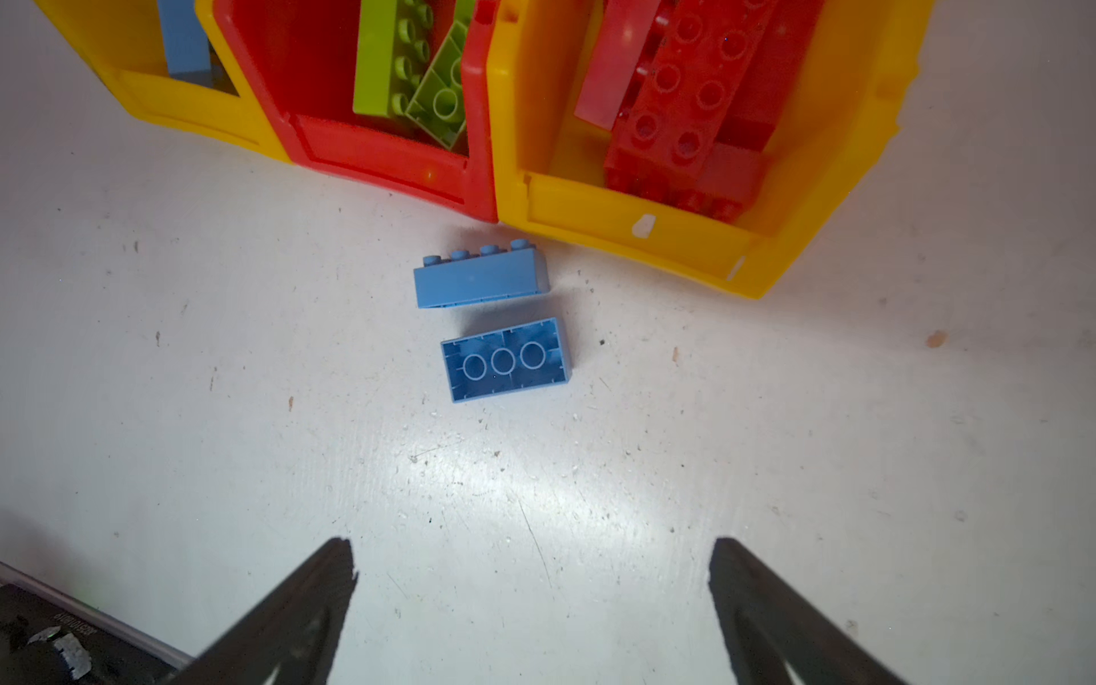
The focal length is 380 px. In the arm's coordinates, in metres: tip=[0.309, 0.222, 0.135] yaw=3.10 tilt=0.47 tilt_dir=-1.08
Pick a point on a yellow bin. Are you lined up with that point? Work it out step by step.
Yellow bin: at (835, 129)
Where the gripper would land: (579, 422)
Gap right in the image ≈ 0.087 m
Gap up in the image ≈ 0.110 m
Image right, in the arm's axes = (cos(yaw), sin(yaw)) = (cos(3.10), sin(3.10)) = (-0.999, 0.042)
Image up, in the arm's axes = (-sin(yaw), cos(yaw)) = (-0.042, -0.999)
Move = gap right * image right + gap up * image up = 0.087 * (-0.999, 0.042) + 0.110 * (-0.042, -0.999) = (-0.092, -0.106) m
New position = tip + move = (0.309, 0.222) + (-0.092, -0.106) = (0.217, 0.116) m
Distance to move = sqrt((-0.092)^2 + (-0.106)^2) = 0.140 m
Lined up (within 0.02 m)? 0.140 >= 0.02, so no
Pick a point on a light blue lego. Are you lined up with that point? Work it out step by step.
Light blue lego: at (180, 27)
Where the gripper would land: (579, 422)
Gap right in the image ≈ -0.216 m
Gap up in the image ≈ 0.207 m
Image right, in the arm's axes = (cos(yaw), sin(yaw)) = (cos(3.10), sin(3.10)) = (-0.999, 0.042)
Image up, in the arm's axes = (-sin(yaw), cos(yaw)) = (-0.042, -0.999)
Move = gap right * image right + gap up * image up = -0.216 * (-0.999, 0.042) + 0.207 * (-0.042, -0.999) = (0.207, -0.216) m
New position = tip + move = (0.309, 0.222) + (0.207, -0.216) = (0.516, 0.006) m
Distance to move = sqrt(0.207^2 + (-0.216)^2) = 0.299 m
Lined up (within 0.02 m)? 0.299 >= 0.02, so no
